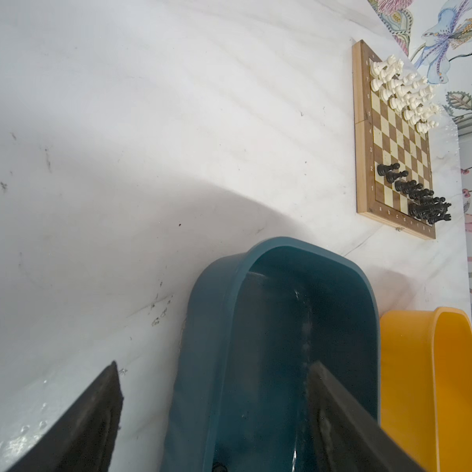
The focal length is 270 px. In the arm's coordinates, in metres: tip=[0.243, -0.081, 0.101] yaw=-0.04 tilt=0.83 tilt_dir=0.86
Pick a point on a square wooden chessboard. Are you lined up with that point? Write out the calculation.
Square wooden chessboard: pixel (390, 141)
Going straight down, the gripper lands at: (131, 333)
Error right in the picture: about 0.375 m
Error up in the picture: about 0.215 m
Picture right, in the arm's axes = (cos(yaw), sin(yaw)) = (cos(-0.04), sin(-0.04)) = (0.999, -0.040)
Picture up, in the arm's axes = (-sin(yaw), cos(yaw)) = (0.040, 0.999)
Move = error right * picture right + error up * picture up = 0.375 * (0.999, -0.040) + 0.215 * (0.040, 0.999) = (0.383, 0.200) m
New position = tip + move = (0.243, -0.081) + (0.383, 0.200) = (0.626, 0.119) m
Length of the move = sqrt(0.383^2 + 0.200^2) = 0.432 m
Lined up (within 0.02 m)? 0.432 >= 0.02, so no
